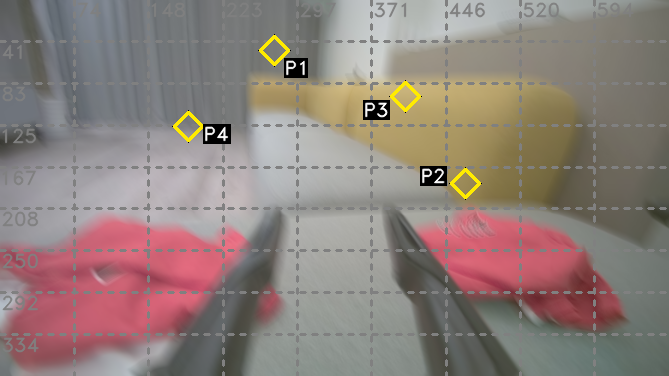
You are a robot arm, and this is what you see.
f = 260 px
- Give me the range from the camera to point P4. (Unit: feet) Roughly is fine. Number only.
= 11
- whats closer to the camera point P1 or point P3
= point P3
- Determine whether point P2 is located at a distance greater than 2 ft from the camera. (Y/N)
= Y.
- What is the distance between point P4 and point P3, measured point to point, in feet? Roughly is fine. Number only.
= 10
